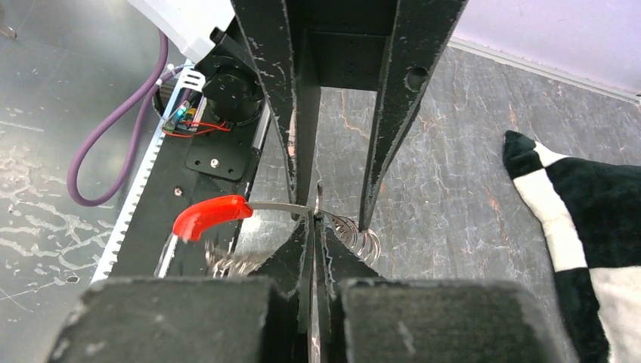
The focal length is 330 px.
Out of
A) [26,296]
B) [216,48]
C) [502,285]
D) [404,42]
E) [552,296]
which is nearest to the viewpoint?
[502,285]

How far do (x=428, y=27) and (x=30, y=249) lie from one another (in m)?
0.417

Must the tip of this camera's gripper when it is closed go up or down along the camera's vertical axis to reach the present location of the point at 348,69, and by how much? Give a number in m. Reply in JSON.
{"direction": "up", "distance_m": 0.073}

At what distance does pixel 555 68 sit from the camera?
610mm

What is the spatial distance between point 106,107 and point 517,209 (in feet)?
1.852

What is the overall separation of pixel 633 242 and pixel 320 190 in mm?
354

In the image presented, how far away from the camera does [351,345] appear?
31 mm

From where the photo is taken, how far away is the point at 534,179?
0.458m

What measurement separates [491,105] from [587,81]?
0.239m

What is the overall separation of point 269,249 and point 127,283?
14.02 inches

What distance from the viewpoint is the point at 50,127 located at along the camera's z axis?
0.374 meters

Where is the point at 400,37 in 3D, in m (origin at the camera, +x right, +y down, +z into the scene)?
(0.027, -0.049, 0.109)

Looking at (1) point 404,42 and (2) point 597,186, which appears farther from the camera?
(2) point 597,186

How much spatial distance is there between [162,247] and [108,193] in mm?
78

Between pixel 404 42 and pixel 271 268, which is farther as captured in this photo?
pixel 404 42

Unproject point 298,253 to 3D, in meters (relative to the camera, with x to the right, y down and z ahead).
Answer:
(-0.006, 0.021, 0.096)

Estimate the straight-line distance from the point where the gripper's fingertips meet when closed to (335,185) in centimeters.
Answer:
27.6

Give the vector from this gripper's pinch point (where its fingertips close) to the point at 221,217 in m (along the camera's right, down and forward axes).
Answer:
(-0.047, 0.001, 0.015)

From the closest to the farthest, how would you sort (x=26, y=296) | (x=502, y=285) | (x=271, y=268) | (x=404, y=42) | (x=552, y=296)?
(x=502, y=285) → (x=271, y=268) → (x=404, y=42) → (x=26, y=296) → (x=552, y=296)

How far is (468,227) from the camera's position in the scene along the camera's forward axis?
17.42 inches

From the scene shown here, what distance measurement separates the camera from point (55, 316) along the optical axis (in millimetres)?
317

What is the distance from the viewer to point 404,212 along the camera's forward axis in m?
0.431

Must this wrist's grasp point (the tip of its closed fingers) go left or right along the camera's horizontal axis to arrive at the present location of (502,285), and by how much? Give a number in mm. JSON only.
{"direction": "right", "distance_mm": 21}

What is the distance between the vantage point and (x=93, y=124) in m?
0.386

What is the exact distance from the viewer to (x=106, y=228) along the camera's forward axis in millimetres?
351

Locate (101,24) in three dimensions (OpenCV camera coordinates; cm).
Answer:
(-29.0, -21.1, 43.2)

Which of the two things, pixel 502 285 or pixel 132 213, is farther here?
pixel 132 213
